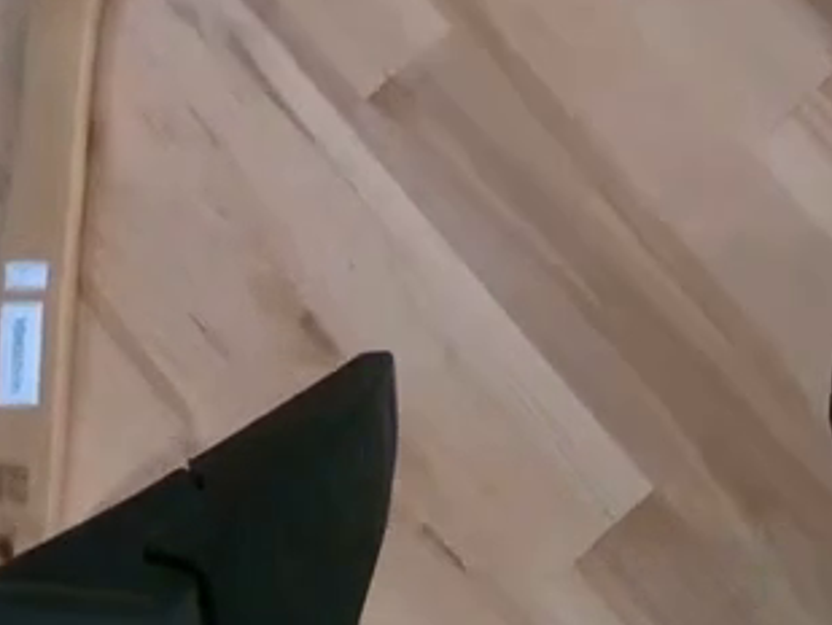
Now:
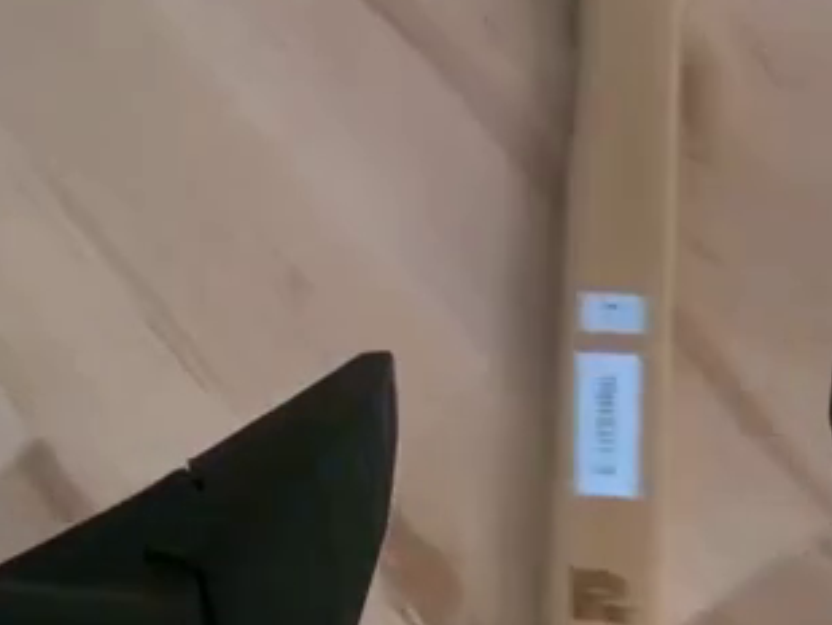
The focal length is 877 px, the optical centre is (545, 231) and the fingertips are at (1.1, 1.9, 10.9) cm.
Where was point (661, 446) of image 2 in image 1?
[59, 370]
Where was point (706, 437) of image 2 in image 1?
[100, 368]
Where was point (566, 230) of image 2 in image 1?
[4, 222]
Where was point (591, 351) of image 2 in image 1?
[10, 301]
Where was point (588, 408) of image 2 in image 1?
[6, 343]
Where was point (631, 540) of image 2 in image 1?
[34, 438]
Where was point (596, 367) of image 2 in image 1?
[12, 313]
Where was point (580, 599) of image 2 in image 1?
out of view
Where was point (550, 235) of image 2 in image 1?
out of view
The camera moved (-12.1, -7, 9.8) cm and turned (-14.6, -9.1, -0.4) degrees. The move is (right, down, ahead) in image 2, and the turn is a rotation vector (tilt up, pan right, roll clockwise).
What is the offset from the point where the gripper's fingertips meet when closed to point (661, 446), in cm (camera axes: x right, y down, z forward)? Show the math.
Same point in image 1: (59, 370)
Lens distortion: small
With the camera's turn undone = (59, 370) rotated by (14.6, 9.1, 0.4) degrees = (230, 140)
Disparity in x = 230 - 661 = -431 px
Pixels from centre = 230 - 545 = -315 px
Depth = (focal length · move right - pixels from centre · move ahead) / disparity = (877 · (-12.1) - (-315) · 9.8) / (-431) = (-10611.7 - (-3087)) / (-431) = -7524.7 / (-431) = 17.5 cm
Right of the camera = (x - centre x) · depth / focal length = (661 - 545) · 17.5 / 877 = 2.3 cm
Down from the camera = (y - centre y) · depth / focal length = (446 - 231) · 17.5 / 877 = 4.3 cm
From the fingertips = (right, down, depth) - fingertips = (2.3, 4.3, 17.5) - (1.1, 1.9, 10.9) = (1.2, 2.4, 6.6) cm
Would closing now pinch that exact spot? no
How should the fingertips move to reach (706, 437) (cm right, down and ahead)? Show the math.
Same point in image 1: (100, 368)
Lens distortion: small
With the camera's turn undone = (100, 368) rotated by (14.6, 9.1, 0.4) degrees = (266, 139)
Disparity in x = 266 - 706 = -440 px
Pixels from centre = 266 - 545 = -279 px
Depth = (focal length · move right - pixels from centre · move ahead) / disparity = (877 · (-12.1) - (-279) · 9.8) / (-440) = (-10611.7 - (-2734.2)) / (-440) = -7877.5 / (-440) = 17.9 cm
Right of the camera = (x - centre x) · depth / focal length = (706 - 545) · 17.9 / 877 = 3.3 cm
Down from the camera = (y - centre y) · depth / focal length = (437 - 231) · 17.9 / 877 = 4.2 cm
From the fingertips = (right, down, depth) - fingertips = (3.3, 4.2, 17.9) - (1.1, 1.9, 10.9) = (2.2, 2.3, 7.0) cm
Would closing now pinch that exact spot? no
